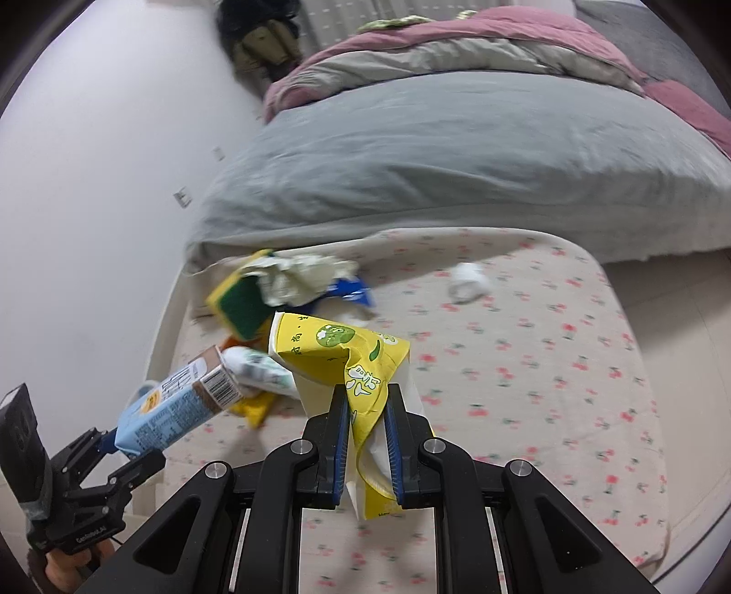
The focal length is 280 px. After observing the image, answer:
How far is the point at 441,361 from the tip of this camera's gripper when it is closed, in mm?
148

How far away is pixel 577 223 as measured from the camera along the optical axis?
0.292 metres

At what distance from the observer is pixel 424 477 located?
0.215ft

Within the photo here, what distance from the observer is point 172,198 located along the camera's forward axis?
931 millimetres

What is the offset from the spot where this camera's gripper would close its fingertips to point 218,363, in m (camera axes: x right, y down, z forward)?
(-0.108, -0.007, 0.053)

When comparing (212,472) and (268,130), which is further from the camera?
(268,130)

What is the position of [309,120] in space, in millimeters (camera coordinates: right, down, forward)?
(-130, -459, 515)

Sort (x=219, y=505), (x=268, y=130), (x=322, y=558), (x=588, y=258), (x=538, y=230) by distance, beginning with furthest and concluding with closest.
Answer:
(x=268, y=130), (x=538, y=230), (x=588, y=258), (x=322, y=558), (x=219, y=505)

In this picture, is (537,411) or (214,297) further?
(214,297)

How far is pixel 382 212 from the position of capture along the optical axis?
0.979 feet

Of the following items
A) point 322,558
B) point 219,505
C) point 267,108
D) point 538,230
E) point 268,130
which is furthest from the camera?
point 267,108

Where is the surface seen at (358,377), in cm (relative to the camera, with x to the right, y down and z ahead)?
(-0.3, 2.2, 11.2)

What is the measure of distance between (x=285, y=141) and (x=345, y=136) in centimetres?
11.4

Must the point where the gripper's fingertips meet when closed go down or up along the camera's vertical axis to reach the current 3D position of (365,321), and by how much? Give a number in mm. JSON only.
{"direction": "up", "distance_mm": 37}

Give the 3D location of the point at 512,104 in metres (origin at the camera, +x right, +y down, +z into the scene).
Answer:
(0.263, -0.394, 0.345)

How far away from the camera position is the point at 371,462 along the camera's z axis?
0.366 feet

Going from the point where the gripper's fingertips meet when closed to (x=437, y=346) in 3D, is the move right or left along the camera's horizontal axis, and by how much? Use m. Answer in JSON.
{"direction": "right", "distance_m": 0.067}

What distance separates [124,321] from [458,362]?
3.200ft

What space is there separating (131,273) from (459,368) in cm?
104.2

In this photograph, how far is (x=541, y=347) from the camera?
0.765 feet

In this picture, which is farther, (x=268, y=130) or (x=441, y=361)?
(x=268, y=130)

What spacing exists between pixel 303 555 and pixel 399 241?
33.6cm

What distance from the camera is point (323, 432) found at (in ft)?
0.275

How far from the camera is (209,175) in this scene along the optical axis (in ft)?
3.937

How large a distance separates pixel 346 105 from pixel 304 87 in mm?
273

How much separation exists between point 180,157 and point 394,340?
148.0cm

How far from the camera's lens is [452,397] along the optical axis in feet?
0.784
